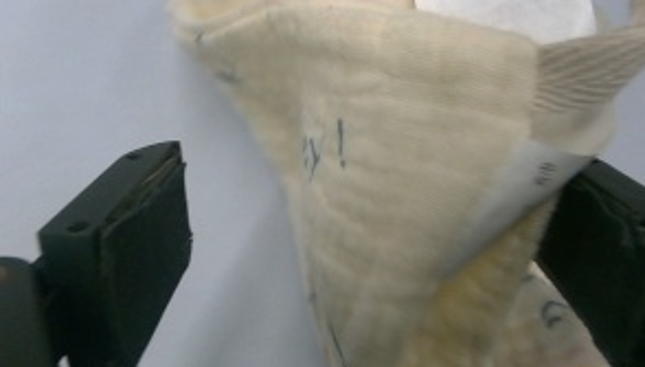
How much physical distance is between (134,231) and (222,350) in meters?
0.096

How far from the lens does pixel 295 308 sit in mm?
164

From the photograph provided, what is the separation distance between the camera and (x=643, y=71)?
0.567ft

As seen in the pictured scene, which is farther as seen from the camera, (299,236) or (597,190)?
(299,236)

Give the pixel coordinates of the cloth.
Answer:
(387, 207)

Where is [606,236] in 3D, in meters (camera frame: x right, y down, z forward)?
(0.048, 0.009, 0.080)

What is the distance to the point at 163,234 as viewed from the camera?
0.091 metres

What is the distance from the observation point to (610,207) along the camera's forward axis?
79mm

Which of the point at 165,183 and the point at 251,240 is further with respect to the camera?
the point at 251,240

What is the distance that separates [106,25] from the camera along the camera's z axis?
172mm

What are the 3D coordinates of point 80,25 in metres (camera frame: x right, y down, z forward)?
(-0.088, -0.057, 0.172)

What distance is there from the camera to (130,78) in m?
0.171

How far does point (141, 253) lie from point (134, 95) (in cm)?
10.5

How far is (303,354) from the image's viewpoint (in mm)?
163

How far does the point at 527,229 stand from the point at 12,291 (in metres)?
0.086

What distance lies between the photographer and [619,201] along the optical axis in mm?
78

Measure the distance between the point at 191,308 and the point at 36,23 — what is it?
0.117 m
